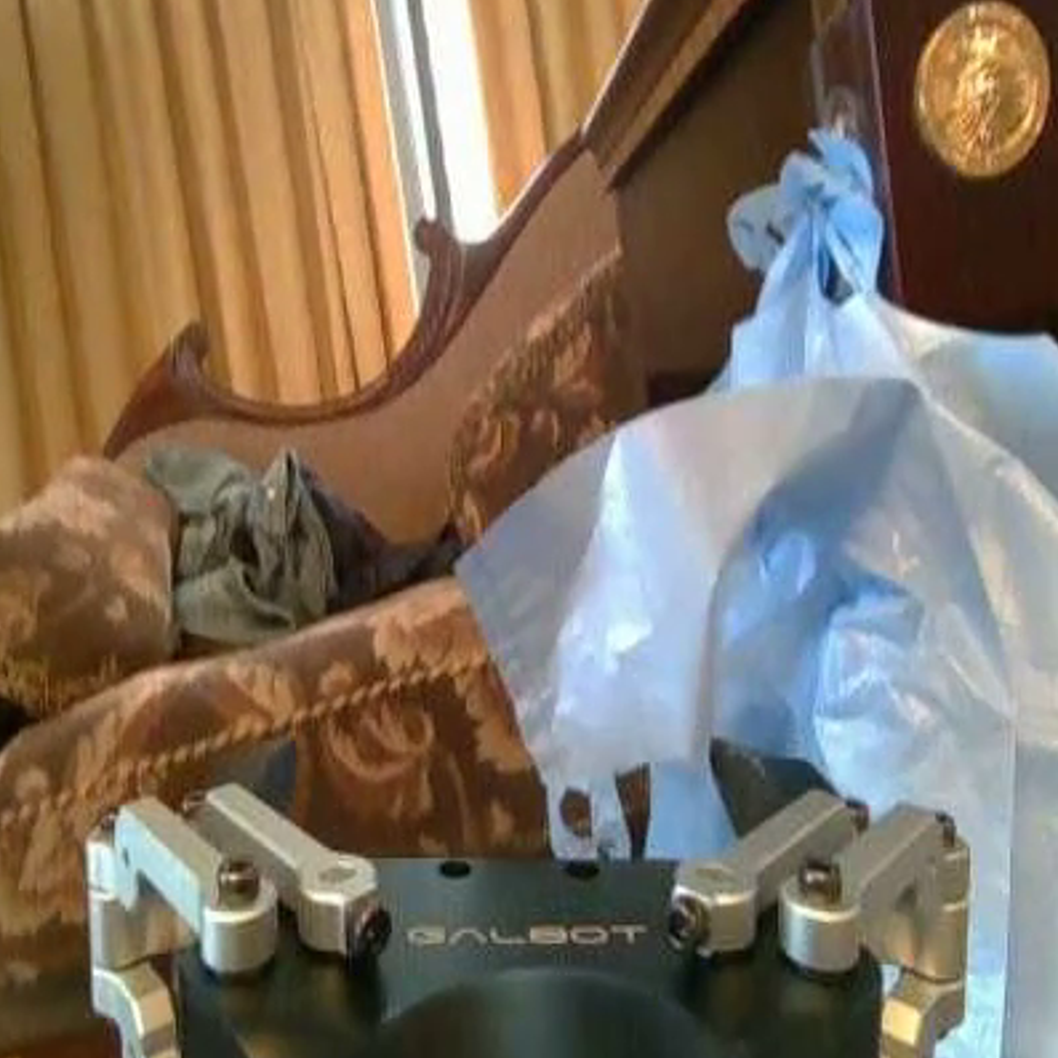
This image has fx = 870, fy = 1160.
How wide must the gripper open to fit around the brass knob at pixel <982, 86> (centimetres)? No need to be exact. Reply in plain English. A grasp on the brass knob at pixel <982, 86> requires a jaw opening of about 4cm.
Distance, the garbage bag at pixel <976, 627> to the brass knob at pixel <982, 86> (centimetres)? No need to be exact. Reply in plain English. The vector from the garbage bag at pixel <976, 627> to the brass knob at pixel <982, 86> has a length of 14cm.
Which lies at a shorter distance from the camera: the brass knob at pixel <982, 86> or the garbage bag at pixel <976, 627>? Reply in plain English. Looking at the brass knob at pixel <982, 86> and the garbage bag at pixel <976, 627>, the camera sits closer to the garbage bag.
